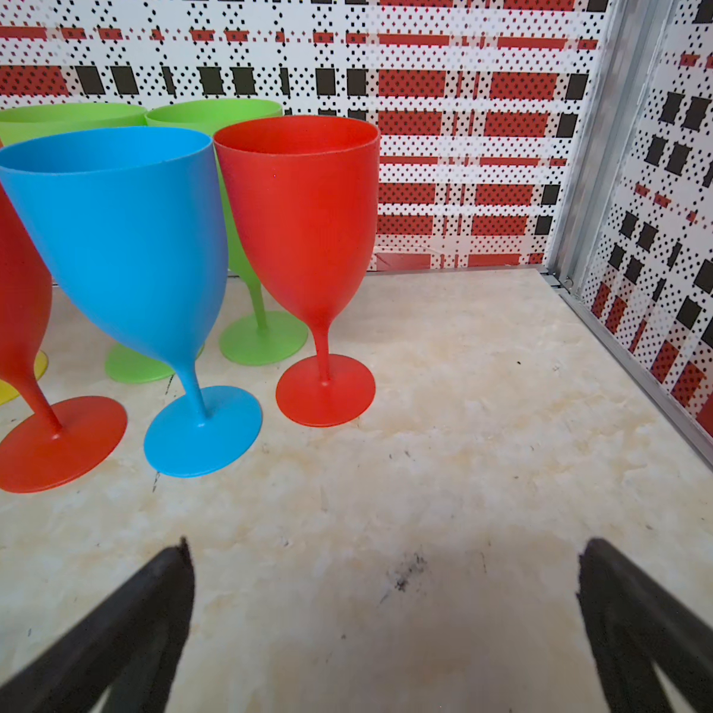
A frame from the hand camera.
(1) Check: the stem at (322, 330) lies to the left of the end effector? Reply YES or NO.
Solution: YES.
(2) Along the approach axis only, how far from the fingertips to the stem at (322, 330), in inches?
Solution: 7.0 in.
